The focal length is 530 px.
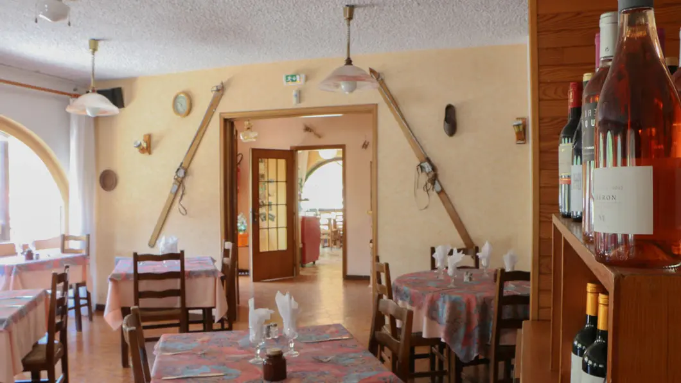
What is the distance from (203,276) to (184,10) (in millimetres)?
2128

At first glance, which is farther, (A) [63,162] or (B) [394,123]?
(A) [63,162]

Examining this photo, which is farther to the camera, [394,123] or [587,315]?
[394,123]

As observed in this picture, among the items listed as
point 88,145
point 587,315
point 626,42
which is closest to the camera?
point 626,42

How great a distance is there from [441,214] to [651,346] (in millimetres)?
4779

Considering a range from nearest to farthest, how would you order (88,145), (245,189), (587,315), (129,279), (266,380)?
(587,315) → (266,380) → (129,279) → (88,145) → (245,189)

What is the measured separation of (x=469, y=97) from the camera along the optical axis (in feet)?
17.0

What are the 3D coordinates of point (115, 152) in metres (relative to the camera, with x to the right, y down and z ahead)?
(-2.71, -0.47, 6.37)

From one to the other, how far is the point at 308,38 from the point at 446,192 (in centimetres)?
198

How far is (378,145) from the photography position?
5434 millimetres

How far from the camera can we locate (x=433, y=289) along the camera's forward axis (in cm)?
372

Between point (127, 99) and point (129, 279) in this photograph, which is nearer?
point (129, 279)

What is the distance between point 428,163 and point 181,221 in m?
2.90

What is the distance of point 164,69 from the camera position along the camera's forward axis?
5.89 metres

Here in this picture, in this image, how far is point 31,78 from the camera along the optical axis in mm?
5895

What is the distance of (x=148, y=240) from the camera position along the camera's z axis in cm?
625

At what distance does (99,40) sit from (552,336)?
4675mm

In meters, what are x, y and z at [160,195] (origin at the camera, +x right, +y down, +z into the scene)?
(-2.10, 0.04, 6.18)

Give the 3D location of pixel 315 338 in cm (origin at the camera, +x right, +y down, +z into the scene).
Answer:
(-12, 69, 248)

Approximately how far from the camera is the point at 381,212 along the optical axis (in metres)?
5.43

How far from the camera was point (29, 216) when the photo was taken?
741 cm

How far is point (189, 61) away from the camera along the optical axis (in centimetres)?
554

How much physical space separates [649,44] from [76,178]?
667cm
